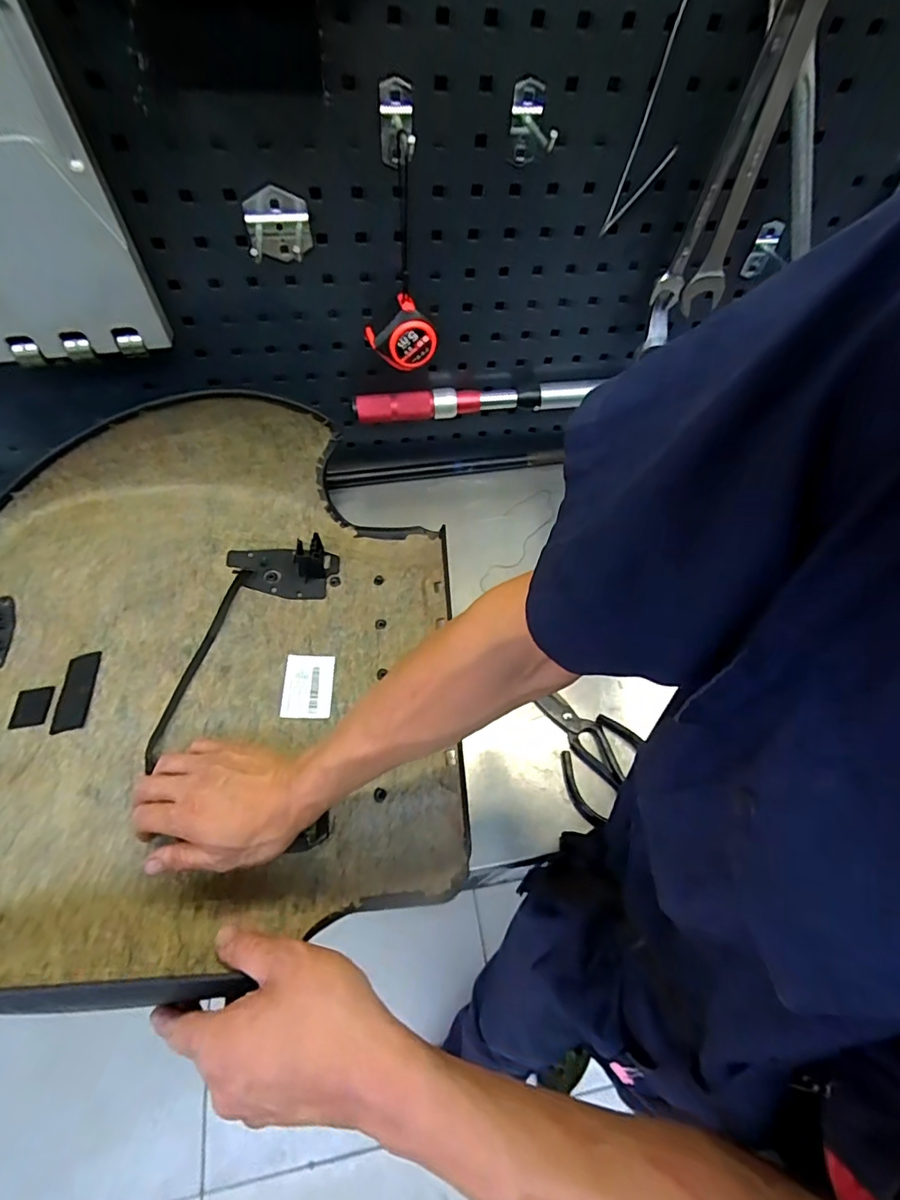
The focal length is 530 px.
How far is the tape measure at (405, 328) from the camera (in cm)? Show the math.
Edges: (367, 325), (413, 371)
True span ≈ 6.9 cm
Span in the image = √((413 - 367)² + (371 - 325)²) = 65 px
Distance = focal length · true span / span in the image = 530 · 6.9 / 65 = 56.3 cm
